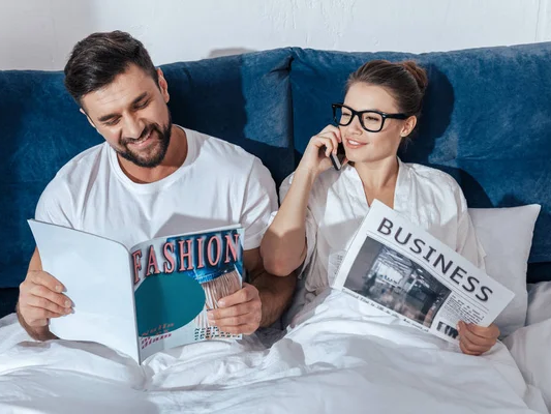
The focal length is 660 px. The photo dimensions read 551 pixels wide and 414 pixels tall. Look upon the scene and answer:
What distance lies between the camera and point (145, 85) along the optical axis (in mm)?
1534

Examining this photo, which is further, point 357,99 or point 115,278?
point 357,99

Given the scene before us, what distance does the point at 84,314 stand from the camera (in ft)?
4.67

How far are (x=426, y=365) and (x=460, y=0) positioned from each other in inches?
46.8

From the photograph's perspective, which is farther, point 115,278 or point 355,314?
point 355,314

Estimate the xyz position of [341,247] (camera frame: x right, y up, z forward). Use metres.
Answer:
(0.17, -0.10, 1.68)

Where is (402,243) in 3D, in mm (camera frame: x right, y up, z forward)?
(264, -76, 1386)

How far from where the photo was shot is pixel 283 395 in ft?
4.26

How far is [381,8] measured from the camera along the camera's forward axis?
2056 mm

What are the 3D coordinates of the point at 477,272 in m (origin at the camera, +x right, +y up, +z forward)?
(0.43, -0.14, 1.42)

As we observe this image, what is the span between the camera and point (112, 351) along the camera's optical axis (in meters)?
1.51

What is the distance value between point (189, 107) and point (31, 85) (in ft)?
1.35

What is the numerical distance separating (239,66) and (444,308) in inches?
33.1

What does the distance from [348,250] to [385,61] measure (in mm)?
550

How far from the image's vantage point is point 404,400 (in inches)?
51.6

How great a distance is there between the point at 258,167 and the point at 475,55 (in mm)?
689

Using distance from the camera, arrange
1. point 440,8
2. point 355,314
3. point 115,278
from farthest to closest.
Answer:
point 440,8 > point 355,314 > point 115,278

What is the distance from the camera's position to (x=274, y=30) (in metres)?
2.03

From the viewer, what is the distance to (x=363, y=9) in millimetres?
2045

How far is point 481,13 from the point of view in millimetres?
2109

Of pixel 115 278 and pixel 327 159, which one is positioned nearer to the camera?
pixel 115 278

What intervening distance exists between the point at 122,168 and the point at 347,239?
0.60 metres

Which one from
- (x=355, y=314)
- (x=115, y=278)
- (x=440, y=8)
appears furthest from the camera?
(x=440, y=8)
